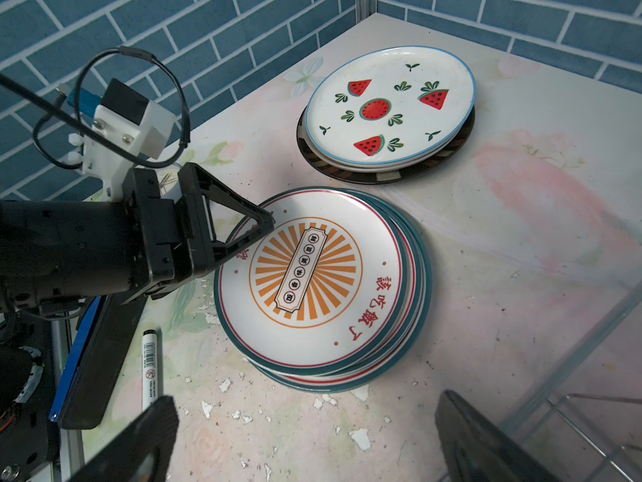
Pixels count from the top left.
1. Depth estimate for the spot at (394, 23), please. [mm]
552 millimetres
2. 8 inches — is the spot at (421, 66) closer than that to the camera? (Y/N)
N
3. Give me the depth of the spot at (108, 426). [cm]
24.8 centimetres
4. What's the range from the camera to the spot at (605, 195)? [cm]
29.5 centimetres
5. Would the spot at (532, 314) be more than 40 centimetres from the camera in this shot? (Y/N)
N
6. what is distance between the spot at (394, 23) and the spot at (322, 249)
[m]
0.507 metres
